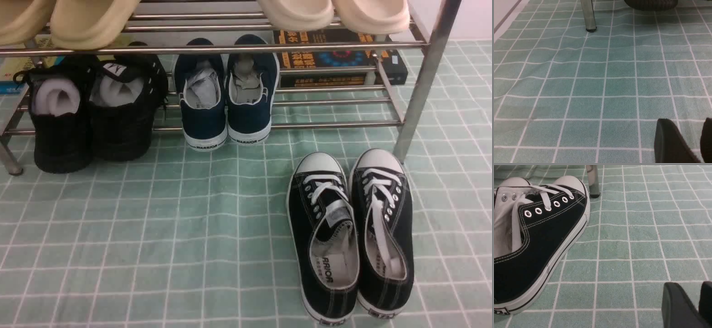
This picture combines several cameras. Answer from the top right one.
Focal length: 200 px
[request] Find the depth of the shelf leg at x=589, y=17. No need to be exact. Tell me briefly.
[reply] In this image, the depth of the shelf leg at x=589, y=17 is roughly 397 mm.
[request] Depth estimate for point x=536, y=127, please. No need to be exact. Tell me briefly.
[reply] From the viewpoint of this photo, point x=536, y=127 is 262 mm away.
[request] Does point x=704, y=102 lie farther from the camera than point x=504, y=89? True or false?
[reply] False.
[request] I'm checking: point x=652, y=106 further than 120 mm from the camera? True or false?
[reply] True.
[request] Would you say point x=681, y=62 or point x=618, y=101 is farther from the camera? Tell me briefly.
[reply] Between point x=681, y=62 and point x=618, y=101, the object deeper in the scene is point x=681, y=62.
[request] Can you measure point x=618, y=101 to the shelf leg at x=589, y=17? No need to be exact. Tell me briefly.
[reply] Straight-line distance, point x=618, y=101 to the shelf leg at x=589, y=17: 196 mm.
